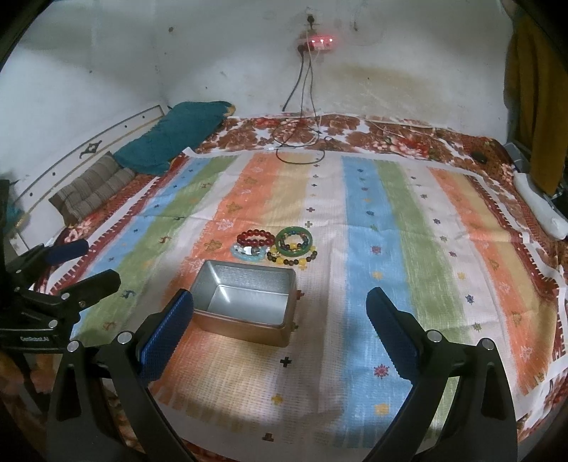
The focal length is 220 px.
Operator: How much more remote from the camera is the point at (254, 228) than the point at (245, 354)?
Robot: 20.9 cm
Operator: What's the distance to the point at (395, 252) from the camera position?
Robot: 38.9 cm
Operator: Quick one: depth of the point at (196, 238)?
Robot: 45.5 cm
Operator: Please tell me whether the point at (392, 149) or the point at (198, 233) is farther from the camera.
Robot: The point at (392, 149)
Operator: How far does the point at (395, 252) sit from the point at (421, 298)?
Robot: 11.1 cm
